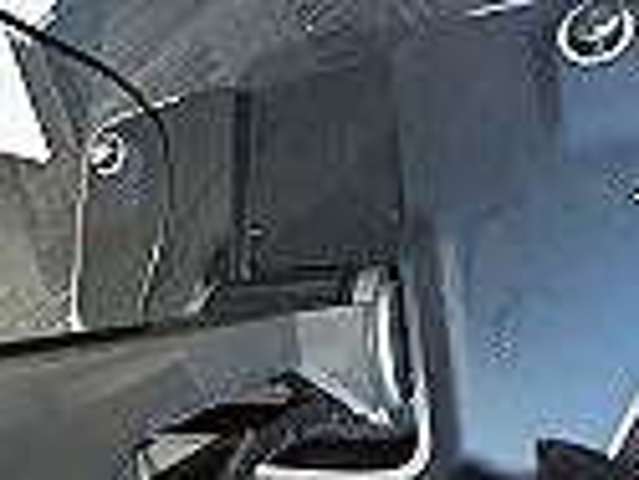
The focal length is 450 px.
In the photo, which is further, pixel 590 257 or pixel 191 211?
pixel 191 211

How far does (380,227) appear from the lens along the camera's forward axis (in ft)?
1.448

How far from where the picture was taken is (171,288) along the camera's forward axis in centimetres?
50.6

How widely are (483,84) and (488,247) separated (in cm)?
15.3

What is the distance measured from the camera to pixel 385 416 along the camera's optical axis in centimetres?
34.0

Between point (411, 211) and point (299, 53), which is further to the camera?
point (299, 53)

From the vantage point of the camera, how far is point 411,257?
404 millimetres

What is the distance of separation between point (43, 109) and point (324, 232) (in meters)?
0.805

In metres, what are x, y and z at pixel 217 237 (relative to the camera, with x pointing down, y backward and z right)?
(-0.003, -0.499, -0.114)

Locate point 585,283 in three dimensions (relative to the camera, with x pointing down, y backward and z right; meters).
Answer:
(0.034, -0.348, 0.210)

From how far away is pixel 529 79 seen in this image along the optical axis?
393 mm

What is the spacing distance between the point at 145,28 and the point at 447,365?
2.753ft

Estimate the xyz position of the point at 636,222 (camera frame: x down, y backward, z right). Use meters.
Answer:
(-0.014, -0.343, 0.247)

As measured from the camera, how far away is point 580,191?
36.1 cm

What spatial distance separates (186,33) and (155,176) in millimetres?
424

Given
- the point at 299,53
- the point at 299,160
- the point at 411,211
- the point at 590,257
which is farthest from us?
the point at 299,53

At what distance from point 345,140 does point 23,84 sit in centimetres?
78.1

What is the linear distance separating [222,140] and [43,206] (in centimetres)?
64.1

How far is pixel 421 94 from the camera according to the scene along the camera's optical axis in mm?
434

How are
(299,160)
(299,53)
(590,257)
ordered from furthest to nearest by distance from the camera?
1. (299,53)
2. (299,160)
3. (590,257)

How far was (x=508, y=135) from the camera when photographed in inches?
15.42

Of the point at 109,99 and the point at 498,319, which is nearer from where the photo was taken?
the point at 498,319

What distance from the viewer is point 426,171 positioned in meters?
0.417
